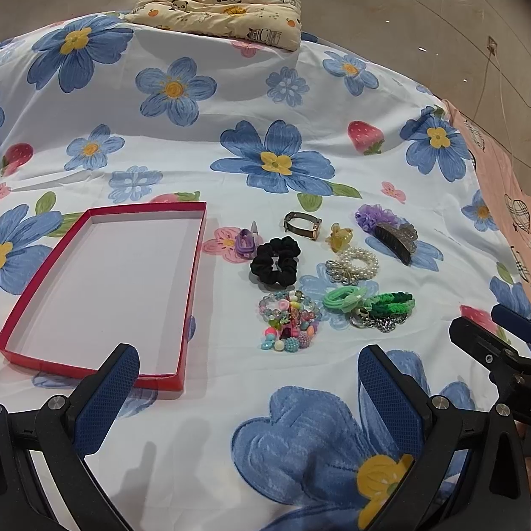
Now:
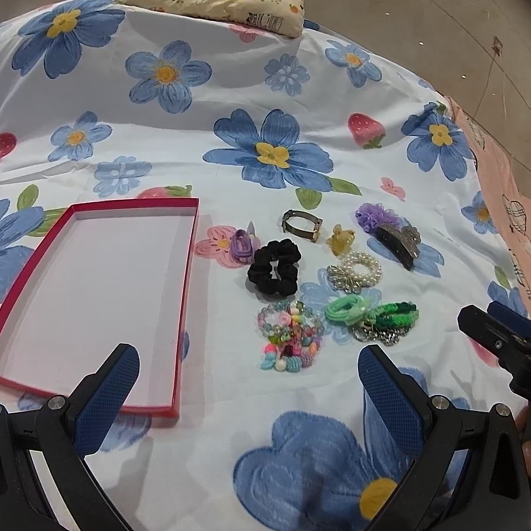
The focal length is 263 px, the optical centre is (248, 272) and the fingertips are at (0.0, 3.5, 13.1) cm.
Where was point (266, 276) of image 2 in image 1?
[267, 268]
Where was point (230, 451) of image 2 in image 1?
[229, 421]
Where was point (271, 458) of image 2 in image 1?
[268, 429]
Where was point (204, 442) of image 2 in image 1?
[205, 411]
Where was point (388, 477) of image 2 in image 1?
[385, 454]
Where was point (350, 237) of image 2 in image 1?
[347, 234]
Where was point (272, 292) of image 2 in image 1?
[273, 283]
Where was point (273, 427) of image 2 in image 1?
[271, 400]
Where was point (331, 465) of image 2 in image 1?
[326, 437]
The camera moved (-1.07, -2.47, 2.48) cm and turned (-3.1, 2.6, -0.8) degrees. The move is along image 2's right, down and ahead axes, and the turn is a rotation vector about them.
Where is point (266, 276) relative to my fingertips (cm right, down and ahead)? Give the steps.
Match in image 1: (267, 268)
Lens distortion: small
Corrected for the turn = (267, 268) rotated by (3.1, -2.6, 0.8) degrees = (255, 254)
Parallax in y = 254 - 276 = -22 px
Pixels from centre = 254 - 272 = -18 px
Depth = (focal length * move down - pixels from centre * move ahead) / parallax = (263 * (-2.47) - (-18) * 2.48) / (-22) = (-649.61 - (-44.64)) / (-22) = -604.97 / (-22) = 27.5 cm
Right of the camera = (x - centre x) * depth / focal length = (266 - 248) * 27.5 / 263 = 1.9 cm
Down from the camera = (y - centre y) * depth / focal length = (276 - 272) * 27.5 / 263 = 0.4 cm
Offset = (right, down, depth) - fingertips = (1.9, 0.4, 27.5) - (0.0, 3.5, 13.1) = (1.9, -3.1, 14.4) cm
Between the fingers? no
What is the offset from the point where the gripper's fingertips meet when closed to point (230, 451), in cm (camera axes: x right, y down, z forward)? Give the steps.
Match in image 1: (229, 421)
Lens distortion: too large to triangulate
Depth ≈ 15.3 cm
Right of the camera ≈ -1.3 cm
Down from the camera ≈ 12.7 cm
Offset = (right, down, depth) - fingertips = (-1.3, 12.7, 15.3) - (0.0, 3.5, 13.1) = (-1.3, 9.2, 2.2) cm
Between the fingers? no
